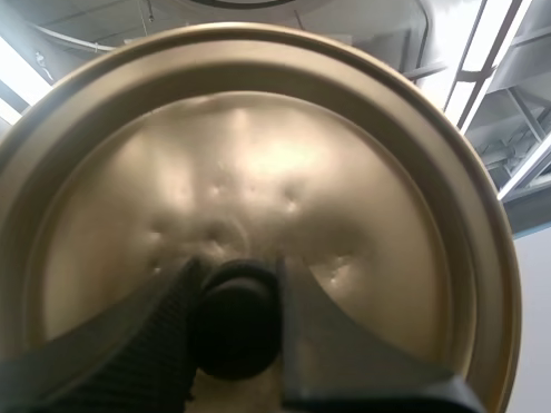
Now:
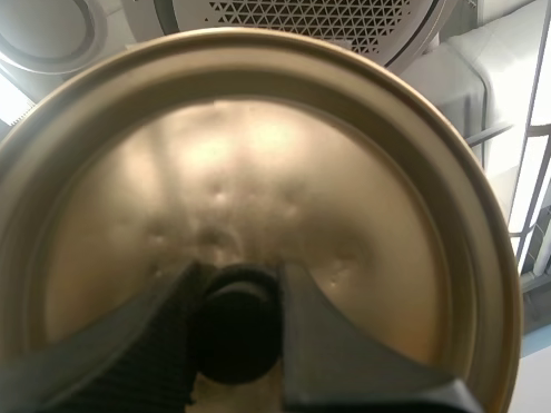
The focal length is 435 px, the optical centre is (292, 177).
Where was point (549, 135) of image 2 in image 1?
[476, 82]
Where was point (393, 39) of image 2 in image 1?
out of view
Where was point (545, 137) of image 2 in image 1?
[473, 84]
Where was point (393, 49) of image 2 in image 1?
out of view
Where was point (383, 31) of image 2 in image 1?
out of view
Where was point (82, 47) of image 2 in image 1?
out of view
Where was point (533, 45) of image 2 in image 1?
out of view
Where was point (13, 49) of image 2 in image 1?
out of view
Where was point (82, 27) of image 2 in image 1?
out of view
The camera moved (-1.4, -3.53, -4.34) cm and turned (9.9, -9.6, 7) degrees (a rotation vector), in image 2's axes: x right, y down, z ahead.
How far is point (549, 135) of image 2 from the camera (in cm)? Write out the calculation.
Match in image 1: (476, 82)
Lens distortion: small
Without the rotation = (476, 82) rotated by (-9.9, 9.6, -7) degrees = (553, 126)
Shift in y = 126 - 135 = -9 px, too small to triangulate
Depth ≈ 191.4 cm
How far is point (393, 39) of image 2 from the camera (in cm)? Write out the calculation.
Match in image 1: out of view, so can't triangulate
Depth ≈ 128.6 cm
